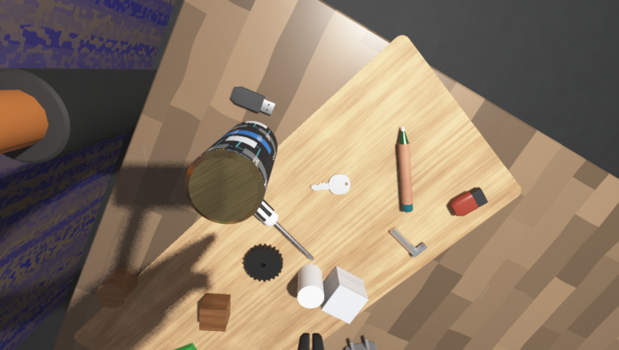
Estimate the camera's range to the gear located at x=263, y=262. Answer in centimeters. approximately 37.2 centimeters
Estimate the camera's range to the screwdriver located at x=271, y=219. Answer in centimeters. approximately 34.8 centimeters
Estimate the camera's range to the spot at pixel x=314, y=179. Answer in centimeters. approximately 35.4 centimeters
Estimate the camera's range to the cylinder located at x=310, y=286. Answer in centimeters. approximately 34.8 centimeters
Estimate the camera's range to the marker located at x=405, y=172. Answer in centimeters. approximately 34.2 centimeters
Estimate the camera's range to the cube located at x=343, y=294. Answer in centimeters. approximately 35.6 centimeters
